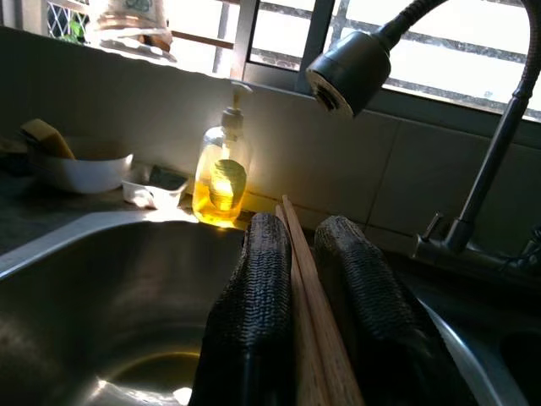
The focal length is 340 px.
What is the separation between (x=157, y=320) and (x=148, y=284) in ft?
0.200

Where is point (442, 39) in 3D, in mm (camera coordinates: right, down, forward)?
(252, -232, 498)

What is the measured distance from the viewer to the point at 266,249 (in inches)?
3.13

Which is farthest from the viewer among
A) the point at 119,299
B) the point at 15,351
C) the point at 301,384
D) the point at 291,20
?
the point at 291,20

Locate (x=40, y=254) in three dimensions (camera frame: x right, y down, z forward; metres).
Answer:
(-0.221, 0.053, 0.332)

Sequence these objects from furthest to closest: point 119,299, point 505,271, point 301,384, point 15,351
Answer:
point 119,299 > point 505,271 > point 15,351 > point 301,384

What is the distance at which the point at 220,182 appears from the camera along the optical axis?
45.1 centimetres

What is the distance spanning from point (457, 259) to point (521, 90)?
181mm

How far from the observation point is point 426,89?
0.513 m

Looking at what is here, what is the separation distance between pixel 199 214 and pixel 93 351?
0.698ft

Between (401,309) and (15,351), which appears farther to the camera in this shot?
(15,351)

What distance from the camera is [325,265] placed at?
0.087 meters

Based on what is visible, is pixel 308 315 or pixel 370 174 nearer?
pixel 308 315

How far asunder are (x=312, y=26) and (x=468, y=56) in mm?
231

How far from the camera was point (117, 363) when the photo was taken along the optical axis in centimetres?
44.8

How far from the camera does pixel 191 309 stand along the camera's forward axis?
50.3cm

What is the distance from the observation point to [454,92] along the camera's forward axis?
0.508 meters

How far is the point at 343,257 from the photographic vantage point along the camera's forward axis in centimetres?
7.9

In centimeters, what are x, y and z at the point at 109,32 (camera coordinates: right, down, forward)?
(-28.8, -30.0, 61.7)

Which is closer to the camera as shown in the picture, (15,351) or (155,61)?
(15,351)

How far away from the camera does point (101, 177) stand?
462 mm

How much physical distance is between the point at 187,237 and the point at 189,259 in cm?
3.2

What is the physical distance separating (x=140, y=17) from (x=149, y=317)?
0.510 meters
